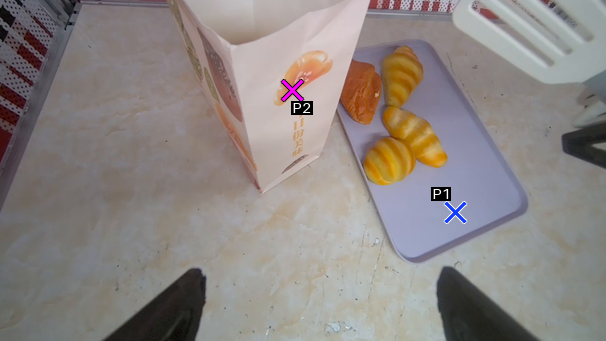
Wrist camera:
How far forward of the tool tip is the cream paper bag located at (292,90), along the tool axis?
The cream paper bag located at (292,90): 135mm.
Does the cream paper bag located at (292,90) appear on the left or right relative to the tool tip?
Should be left.
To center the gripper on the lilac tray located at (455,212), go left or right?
I'm going with right.
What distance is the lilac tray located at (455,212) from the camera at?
Around 394mm.
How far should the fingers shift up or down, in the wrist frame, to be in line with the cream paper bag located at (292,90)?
It's 36mm up.
